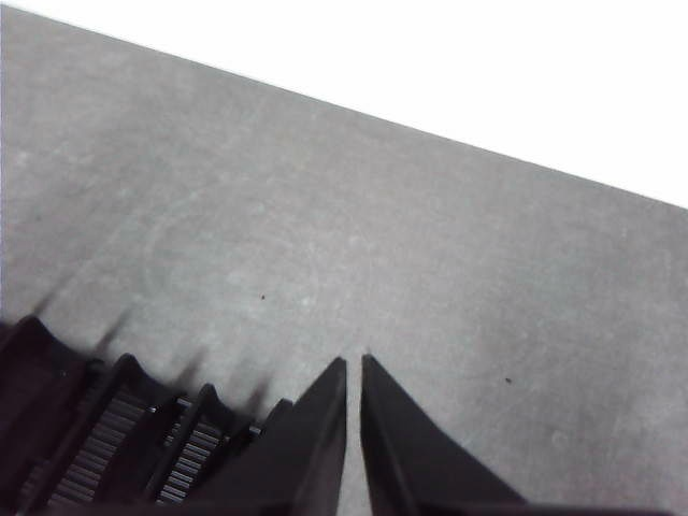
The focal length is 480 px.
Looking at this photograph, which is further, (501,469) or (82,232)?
(82,232)

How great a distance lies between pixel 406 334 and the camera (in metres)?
0.428

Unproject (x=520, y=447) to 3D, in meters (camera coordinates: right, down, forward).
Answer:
(0.132, 0.150, 0.381)

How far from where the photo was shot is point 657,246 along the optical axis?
0.524 meters

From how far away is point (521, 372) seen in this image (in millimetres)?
419

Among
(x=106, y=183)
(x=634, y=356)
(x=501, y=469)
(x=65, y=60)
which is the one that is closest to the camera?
(x=501, y=469)

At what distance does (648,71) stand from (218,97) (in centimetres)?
46.2

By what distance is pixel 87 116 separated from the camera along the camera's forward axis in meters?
0.544

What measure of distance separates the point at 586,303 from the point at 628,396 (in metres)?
0.091

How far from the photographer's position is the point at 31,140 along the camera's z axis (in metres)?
0.513

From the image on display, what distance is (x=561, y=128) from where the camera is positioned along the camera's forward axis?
1.759 feet

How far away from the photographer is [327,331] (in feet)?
1.381

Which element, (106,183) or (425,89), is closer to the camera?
(106,183)

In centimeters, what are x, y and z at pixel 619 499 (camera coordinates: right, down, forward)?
(20.1, 18.3, 36.6)

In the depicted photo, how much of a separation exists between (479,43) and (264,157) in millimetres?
254

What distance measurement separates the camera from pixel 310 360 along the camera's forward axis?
40.4 cm

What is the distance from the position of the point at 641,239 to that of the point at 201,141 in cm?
49.3

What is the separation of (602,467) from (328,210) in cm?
33.0

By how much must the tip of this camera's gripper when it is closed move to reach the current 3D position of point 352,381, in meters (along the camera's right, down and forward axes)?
(-0.001, 0.072, 0.273)

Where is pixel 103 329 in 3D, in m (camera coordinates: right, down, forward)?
(-0.203, 0.060, 0.399)

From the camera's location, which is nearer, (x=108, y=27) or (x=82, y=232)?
(x=82, y=232)

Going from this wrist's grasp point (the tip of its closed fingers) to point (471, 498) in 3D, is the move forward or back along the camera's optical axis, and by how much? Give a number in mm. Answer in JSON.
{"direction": "back", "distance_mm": 58}

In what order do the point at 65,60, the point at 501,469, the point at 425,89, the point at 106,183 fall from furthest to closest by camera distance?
the point at 65,60, the point at 425,89, the point at 106,183, the point at 501,469

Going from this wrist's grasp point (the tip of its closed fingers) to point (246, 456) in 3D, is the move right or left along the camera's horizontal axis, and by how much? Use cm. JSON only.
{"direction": "left", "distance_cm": 1.8}

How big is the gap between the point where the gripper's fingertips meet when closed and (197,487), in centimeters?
24.0

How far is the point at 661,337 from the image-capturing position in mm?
456

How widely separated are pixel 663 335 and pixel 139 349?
46.8 cm
